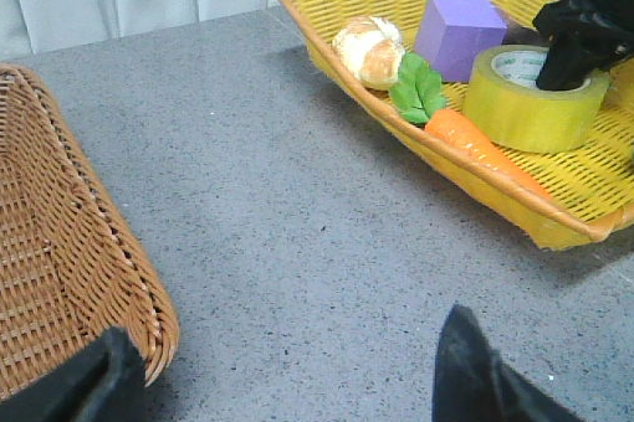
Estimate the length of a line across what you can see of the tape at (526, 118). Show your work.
True span ≈ 10.7 cm
Opposite edges: (471, 76), (592, 125)
Span in the image = sqrt((592 - 471)^2 + (125 - 76)^2) = 131 px
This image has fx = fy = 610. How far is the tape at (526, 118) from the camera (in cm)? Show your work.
Depth = focal length * true span / span in the image = 610 * 10.7 / 131 = 49.8 cm
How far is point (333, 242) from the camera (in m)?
0.441
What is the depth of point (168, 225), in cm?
45.1
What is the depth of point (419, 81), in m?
0.511
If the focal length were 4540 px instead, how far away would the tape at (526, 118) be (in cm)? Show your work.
Depth = focal length * true span / span in the image = 4540 * 10.7 / 131 = 370.8 cm
